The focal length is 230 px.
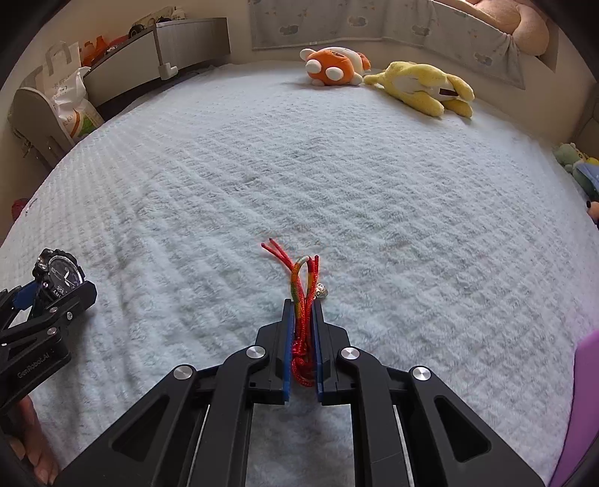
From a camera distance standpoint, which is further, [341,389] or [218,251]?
[218,251]

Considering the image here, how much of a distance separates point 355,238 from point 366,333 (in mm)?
67

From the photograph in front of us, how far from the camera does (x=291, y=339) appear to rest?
92 millimetres

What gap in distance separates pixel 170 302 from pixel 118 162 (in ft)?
0.961

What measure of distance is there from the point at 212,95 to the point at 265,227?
444mm

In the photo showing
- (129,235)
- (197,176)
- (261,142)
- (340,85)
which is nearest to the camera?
(129,235)

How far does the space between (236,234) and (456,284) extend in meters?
0.162

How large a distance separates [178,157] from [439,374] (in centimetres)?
32.0

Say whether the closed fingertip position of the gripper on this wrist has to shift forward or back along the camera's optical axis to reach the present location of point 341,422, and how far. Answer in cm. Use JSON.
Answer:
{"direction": "back", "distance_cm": 3.8}

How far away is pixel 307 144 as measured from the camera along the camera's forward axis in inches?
9.18

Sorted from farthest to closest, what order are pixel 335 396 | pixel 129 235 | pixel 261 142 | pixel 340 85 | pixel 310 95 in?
1. pixel 340 85
2. pixel 310 95
3. pixel 261 142
4. pixel 129 235
5. pixel 335 396

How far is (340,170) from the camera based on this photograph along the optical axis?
0.205 meters

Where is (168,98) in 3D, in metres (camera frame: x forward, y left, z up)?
(0.454, 0.374, 0.444)

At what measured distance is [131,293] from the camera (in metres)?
0.131

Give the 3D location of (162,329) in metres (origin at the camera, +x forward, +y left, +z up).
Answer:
(0.118, 0.085, -0.045)

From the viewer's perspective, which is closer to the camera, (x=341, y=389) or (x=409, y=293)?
(x=341, y=389)

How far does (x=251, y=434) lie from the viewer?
87mm

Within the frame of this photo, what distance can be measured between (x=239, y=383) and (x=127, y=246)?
0.540ft

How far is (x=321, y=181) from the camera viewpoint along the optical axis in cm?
19.5

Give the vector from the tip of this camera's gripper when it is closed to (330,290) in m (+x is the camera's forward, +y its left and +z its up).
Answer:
(0.006, -0.016, 0.016)

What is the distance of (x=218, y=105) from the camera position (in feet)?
1.113

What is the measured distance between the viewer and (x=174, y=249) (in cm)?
15.3

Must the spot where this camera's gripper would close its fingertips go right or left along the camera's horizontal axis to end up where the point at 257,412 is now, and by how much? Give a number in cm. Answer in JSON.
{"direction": "left", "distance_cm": 2.3}

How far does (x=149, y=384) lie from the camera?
3.79 inches

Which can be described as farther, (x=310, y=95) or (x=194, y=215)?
(x=310, y=95)

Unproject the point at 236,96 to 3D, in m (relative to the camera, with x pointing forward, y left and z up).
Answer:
(0.371, 0.130, 0.323)

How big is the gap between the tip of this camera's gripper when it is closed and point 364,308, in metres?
0.036
